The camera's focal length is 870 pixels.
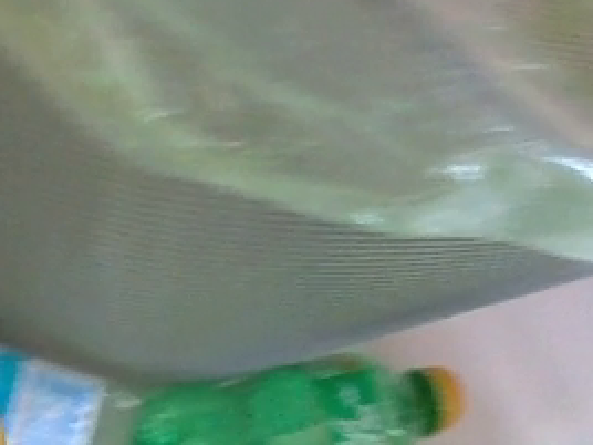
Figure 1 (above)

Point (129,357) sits 327 mm from the camera.
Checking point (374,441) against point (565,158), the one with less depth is point (565,158).
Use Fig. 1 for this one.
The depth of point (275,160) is 167 mm.
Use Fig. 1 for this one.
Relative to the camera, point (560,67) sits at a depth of 350 mm.
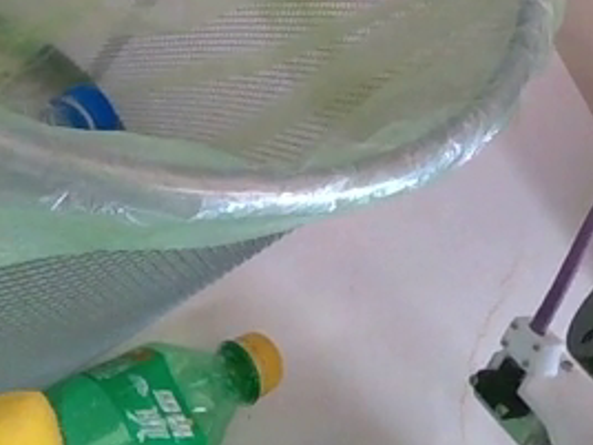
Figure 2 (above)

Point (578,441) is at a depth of 340 mm.
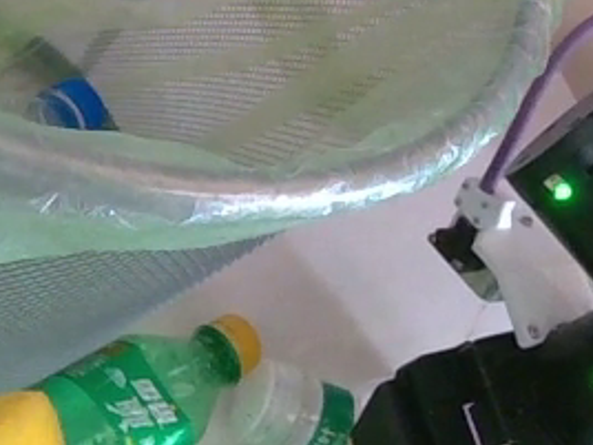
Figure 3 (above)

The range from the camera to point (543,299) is 373 mm.
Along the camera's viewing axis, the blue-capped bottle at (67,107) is 459 mm out.
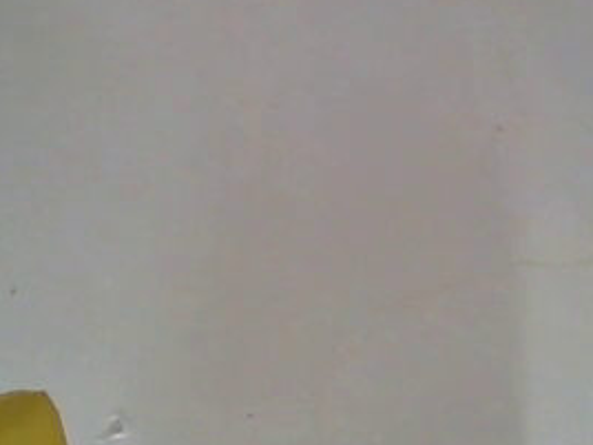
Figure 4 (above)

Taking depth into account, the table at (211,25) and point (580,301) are 164 mm apart.
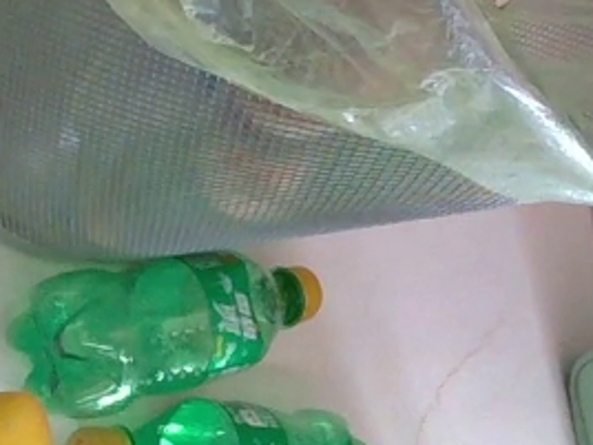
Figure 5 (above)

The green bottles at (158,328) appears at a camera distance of 388 mm.
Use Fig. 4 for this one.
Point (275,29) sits 206 mm from the camera.
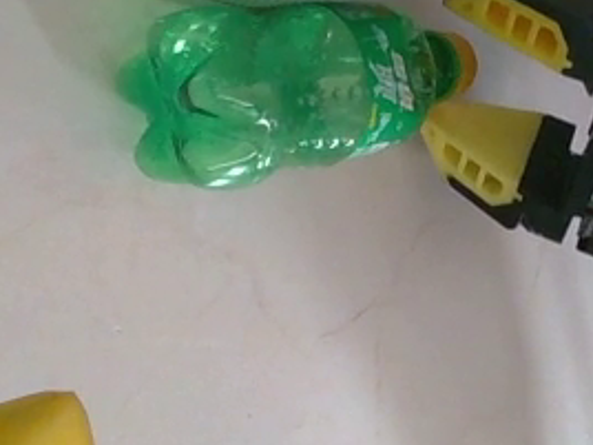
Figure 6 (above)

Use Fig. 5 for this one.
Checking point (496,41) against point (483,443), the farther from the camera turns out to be point (483,443).
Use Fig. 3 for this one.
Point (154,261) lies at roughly 210 mm from the camera.
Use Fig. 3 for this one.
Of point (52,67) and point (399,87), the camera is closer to point (399,87).
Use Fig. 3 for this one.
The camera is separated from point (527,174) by 306 mm.
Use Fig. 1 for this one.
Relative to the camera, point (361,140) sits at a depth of 143 mm.
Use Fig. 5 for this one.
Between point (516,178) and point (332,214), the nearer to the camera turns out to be point (516,178).
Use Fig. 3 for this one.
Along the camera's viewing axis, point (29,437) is 93 mm out.
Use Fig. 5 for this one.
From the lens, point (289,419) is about 438 mm away.
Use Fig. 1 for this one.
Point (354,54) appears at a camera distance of 128 mm.
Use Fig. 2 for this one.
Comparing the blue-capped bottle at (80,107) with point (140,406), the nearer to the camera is point (140,406).
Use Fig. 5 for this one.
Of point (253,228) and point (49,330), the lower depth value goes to point (253,228).
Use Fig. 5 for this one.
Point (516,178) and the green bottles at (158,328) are 204 mm apart.
